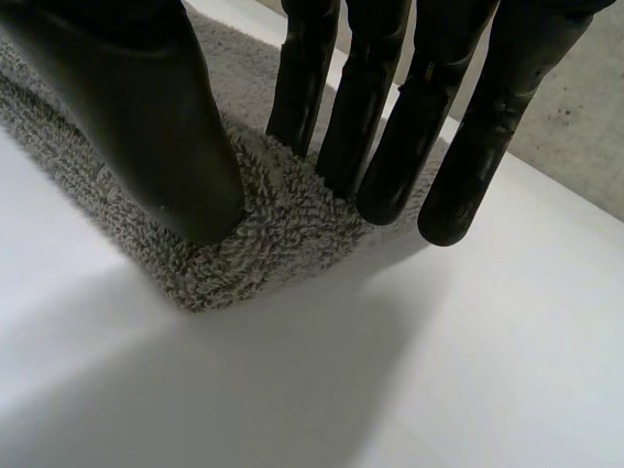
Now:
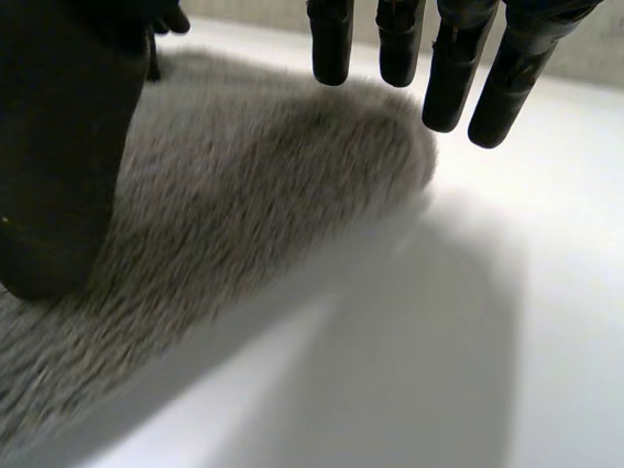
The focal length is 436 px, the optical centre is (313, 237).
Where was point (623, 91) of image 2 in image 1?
[550, 177]
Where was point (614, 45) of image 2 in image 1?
[555, 131]
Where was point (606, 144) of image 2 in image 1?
[494, 211]
